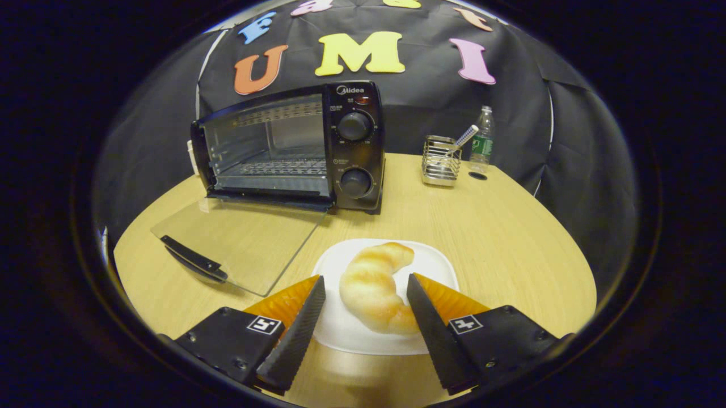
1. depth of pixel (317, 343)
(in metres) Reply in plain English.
Estimated at 0.096 m.
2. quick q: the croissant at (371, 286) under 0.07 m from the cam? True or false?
False.
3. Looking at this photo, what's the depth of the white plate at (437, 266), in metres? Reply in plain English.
The white plate at (437, 266) sits about 0.161 m away.
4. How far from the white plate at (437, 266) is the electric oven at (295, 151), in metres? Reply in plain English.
Somewhere around 0.383 m.
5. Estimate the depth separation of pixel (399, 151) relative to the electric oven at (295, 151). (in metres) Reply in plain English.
It's 0.287 m deeper.
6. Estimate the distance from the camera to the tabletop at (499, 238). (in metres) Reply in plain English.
Close to 0.199 m.
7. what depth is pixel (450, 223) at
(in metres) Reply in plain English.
I'd estimate 0.236 m.
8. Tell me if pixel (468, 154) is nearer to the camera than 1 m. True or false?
True.
